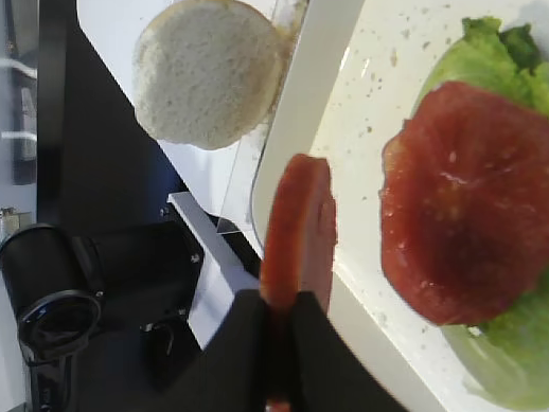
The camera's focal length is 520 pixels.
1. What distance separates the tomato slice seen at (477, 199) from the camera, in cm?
15.7 centimeters.
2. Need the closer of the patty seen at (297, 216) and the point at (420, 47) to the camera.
The patty seen at (297, 216).
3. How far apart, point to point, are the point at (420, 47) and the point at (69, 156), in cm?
72.8 centimeters.
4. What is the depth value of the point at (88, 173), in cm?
84.9 centimeters.
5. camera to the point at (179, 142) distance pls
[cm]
28.5 centimeters.
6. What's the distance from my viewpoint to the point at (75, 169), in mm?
844 millimeters.
